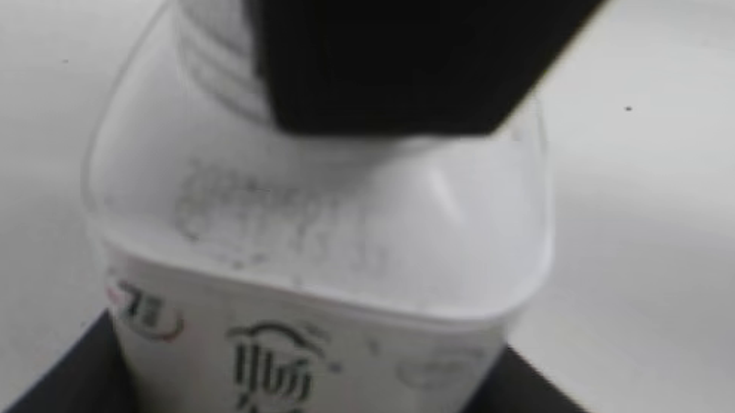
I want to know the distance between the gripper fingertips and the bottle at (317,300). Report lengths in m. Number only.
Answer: 0.053
